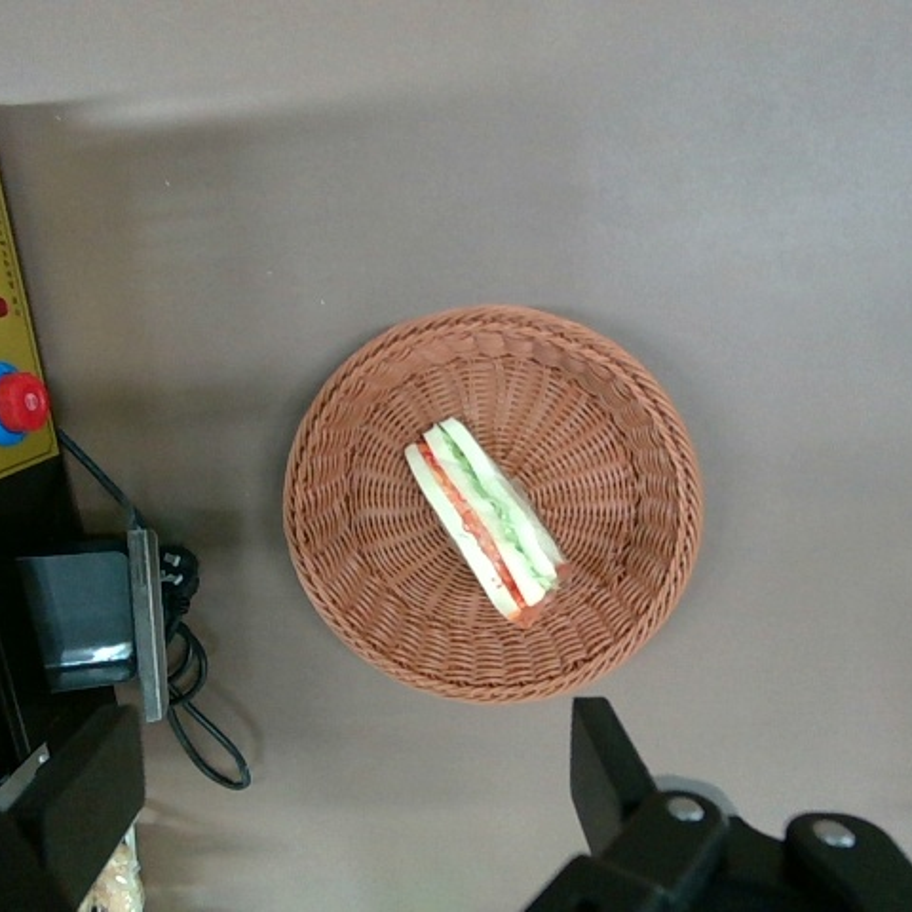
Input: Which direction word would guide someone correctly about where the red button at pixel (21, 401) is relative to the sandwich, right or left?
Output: left
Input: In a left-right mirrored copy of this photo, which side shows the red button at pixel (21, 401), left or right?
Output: right
